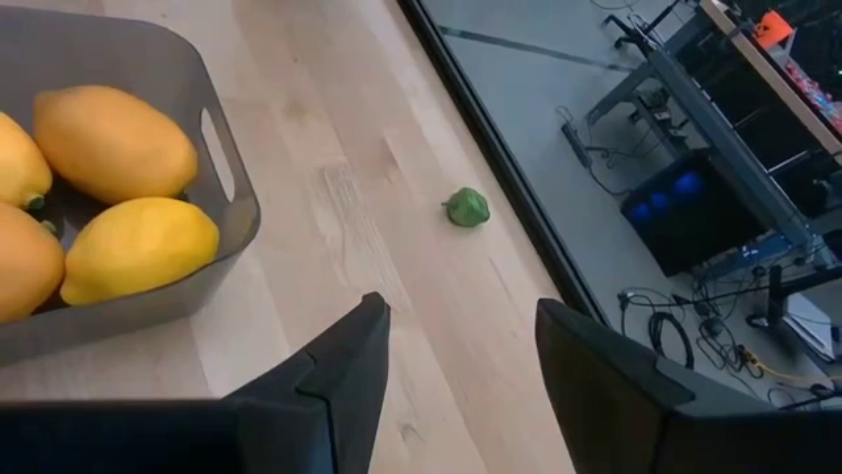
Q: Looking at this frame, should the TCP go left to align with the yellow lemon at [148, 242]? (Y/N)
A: Y
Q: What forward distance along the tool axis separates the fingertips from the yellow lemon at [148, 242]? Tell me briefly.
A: Approx. 3.2 inches.
